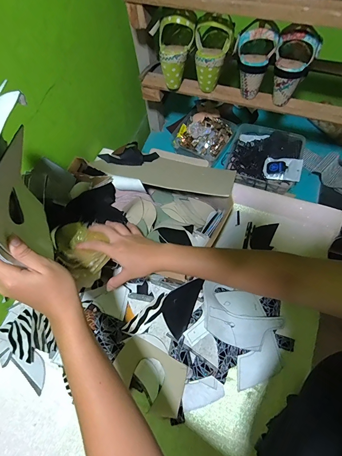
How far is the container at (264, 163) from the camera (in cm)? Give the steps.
Edge pixels: (226, 155), (301, 174)
True size ~ 22.5 cm
Size in the image = sqrt((301 - 226)**2 + (174 - 155)**2) = 77 px
Focal length ~ 280 px
Depth = focal length * true size / size in the image = 280 * 22.5 / 77 = 81.8 cm
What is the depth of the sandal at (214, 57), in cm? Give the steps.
Edge pixels: (216, 13), (209, 93)
True size ~ 17.6 cm
Size in the image = sqrt((216 - 209)**2 + (93 - 13)**2) = 80 px
Depth = focal length * true size / size in the image = 280 * 17.6 / 80 = 61.6 cm
